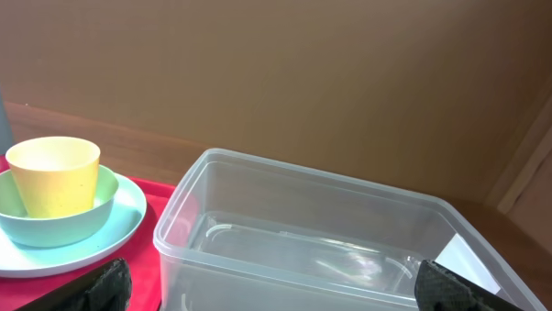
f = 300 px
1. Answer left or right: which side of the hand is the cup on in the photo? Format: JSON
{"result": "left"}
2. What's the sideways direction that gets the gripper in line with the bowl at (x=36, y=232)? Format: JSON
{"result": "left"}
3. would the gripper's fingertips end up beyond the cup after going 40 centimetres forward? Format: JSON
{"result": true}
